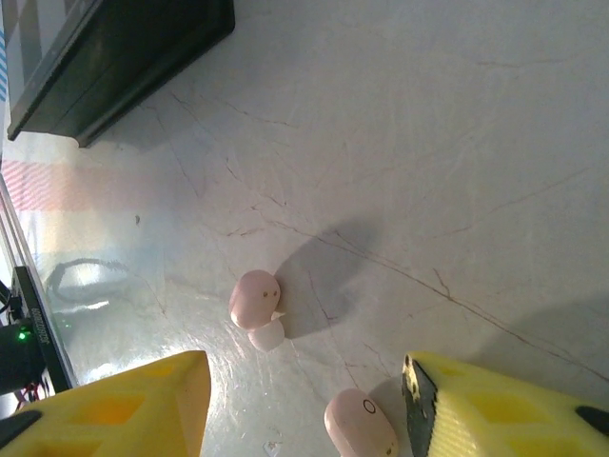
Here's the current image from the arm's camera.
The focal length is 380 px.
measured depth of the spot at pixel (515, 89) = 7.9 cm
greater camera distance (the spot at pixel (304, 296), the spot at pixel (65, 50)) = The spot at pixel (65, 50)
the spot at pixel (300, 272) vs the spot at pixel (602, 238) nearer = The spot at pixel (602, 238)
